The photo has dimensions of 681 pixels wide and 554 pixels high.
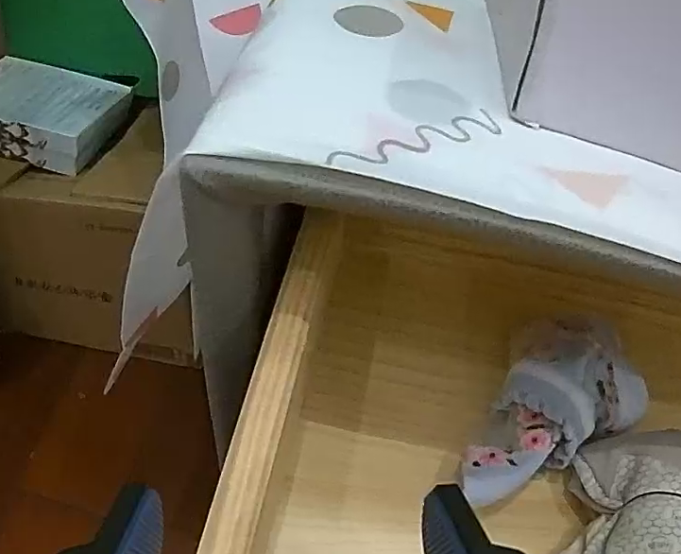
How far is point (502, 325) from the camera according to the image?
0.310 metres

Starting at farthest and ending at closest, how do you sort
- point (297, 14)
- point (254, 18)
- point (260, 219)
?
point (254, 18) → point (297, 14) → point (260, 219)

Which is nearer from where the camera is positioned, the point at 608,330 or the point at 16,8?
the point at 608,330

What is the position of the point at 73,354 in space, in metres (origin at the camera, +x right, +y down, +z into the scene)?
(-0.310, 0.087, 0.618)

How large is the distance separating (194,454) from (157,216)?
1.393ft

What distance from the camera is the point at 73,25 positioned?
0.537 m

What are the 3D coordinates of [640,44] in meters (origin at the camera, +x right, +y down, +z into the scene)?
(0.102, -0.080, 0.167)

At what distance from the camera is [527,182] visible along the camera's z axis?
17.4 centimetres

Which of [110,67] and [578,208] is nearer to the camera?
[578,208]

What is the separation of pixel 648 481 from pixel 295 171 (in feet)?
0.640

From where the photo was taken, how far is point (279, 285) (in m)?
0.238

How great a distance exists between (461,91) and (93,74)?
1.669ft

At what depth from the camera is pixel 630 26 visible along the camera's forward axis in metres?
0.163

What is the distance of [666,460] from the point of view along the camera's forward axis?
0.223 meters

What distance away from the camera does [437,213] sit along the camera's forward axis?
16.5 centimetres

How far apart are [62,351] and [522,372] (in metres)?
0.550

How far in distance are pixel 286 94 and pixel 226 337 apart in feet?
0.331

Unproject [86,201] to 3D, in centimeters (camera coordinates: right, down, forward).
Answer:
(-22.0, -6.9, 47.0)

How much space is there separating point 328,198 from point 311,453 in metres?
0.129

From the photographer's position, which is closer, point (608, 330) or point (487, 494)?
point (487, 494)

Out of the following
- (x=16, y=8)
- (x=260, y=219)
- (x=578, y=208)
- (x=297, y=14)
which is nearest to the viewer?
(x=578, y=208)

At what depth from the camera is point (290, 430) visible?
21.5 cm

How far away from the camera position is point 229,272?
209mm
